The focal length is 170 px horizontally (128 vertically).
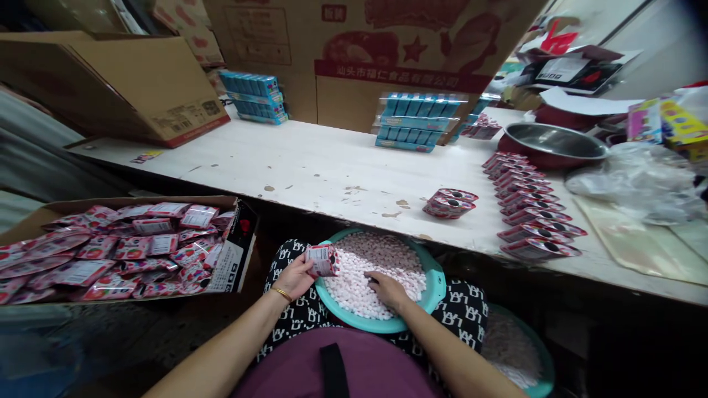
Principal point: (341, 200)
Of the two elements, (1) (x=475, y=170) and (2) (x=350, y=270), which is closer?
(2) (x=350, y=270)

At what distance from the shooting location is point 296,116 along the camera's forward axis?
2.643ft

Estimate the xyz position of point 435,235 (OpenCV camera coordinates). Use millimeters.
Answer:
(219, 108, 406)

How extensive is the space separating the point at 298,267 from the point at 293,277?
1.03 inches

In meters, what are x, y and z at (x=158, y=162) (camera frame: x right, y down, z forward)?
(-0.608, -0.167, 0.580)

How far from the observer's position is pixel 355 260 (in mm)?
493

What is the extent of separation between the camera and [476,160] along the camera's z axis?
64.2cm

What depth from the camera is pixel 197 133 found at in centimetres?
70.5

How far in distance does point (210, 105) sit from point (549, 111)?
1518mm

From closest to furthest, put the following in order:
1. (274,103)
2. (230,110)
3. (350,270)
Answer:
(350,270)
(274,103)
(230,110)

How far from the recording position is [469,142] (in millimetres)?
737

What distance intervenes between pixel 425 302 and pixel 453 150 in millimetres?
692

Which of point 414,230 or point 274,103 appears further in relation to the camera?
point 274,103

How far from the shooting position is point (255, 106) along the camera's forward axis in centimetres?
74.3

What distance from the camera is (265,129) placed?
771 millimetres

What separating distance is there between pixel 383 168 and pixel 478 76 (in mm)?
414

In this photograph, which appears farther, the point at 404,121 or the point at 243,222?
the point at 404,121

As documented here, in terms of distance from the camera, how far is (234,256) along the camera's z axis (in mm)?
452

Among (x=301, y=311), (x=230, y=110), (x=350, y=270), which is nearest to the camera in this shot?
(x=301, y=311)

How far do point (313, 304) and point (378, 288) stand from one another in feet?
0.519

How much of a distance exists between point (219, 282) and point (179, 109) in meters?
0.759

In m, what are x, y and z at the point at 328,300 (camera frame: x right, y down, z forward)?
(-0.030, 0.301, 0.396)

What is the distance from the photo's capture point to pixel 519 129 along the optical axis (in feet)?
2.078
